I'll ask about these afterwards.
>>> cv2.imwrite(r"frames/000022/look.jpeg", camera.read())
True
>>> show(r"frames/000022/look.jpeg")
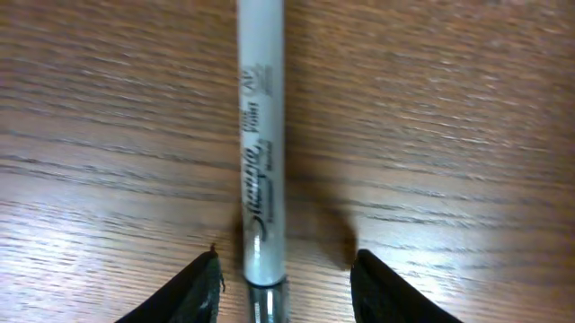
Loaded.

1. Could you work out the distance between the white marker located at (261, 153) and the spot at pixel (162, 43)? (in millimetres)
Approximately 41 mm.
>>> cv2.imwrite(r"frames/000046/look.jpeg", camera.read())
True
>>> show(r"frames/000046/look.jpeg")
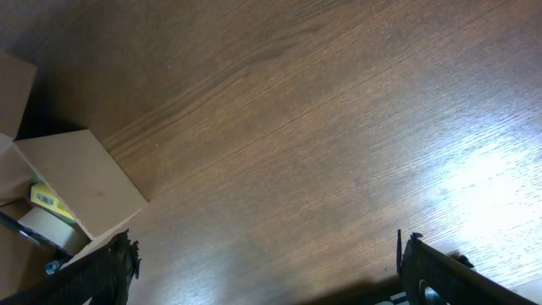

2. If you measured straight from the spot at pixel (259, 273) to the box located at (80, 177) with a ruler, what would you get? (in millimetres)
Approximately 260 mm.
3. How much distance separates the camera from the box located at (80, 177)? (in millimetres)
Approximately 325 mm.
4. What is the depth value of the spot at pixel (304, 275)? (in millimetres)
Approximately 373 mm.
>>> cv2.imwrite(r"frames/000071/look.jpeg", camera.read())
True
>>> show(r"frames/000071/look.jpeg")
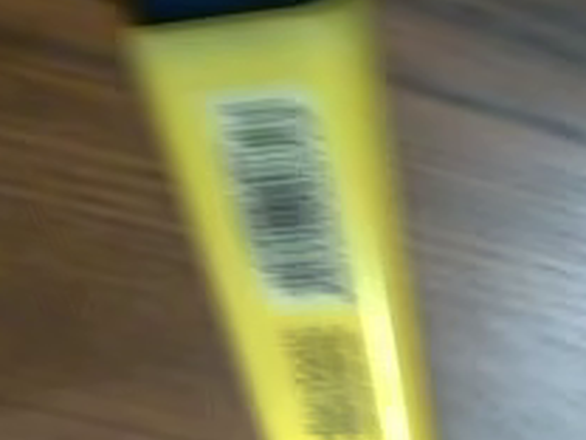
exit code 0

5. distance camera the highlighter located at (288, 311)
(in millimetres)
Approximately 117 mm.
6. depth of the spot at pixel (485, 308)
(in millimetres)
Approximately 132 mm.
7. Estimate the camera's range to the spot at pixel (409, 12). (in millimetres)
Approximately 108 mm.
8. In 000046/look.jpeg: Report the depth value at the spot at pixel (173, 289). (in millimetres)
Approximately 416 mm.
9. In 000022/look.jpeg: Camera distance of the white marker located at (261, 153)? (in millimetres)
Approximately 77 mm.
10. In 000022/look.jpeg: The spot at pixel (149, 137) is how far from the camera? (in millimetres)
Approximately 86 mm.
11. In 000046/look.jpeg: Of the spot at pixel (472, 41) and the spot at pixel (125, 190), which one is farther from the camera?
The spot at pixel (125, 190).
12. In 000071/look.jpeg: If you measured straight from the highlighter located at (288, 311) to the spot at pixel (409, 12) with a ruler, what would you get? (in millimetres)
Approximately 40 mm.
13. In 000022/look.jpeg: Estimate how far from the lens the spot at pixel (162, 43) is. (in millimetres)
Approximately 79 mm.
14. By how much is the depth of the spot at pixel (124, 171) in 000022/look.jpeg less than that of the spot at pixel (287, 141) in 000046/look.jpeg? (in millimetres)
249 mm.
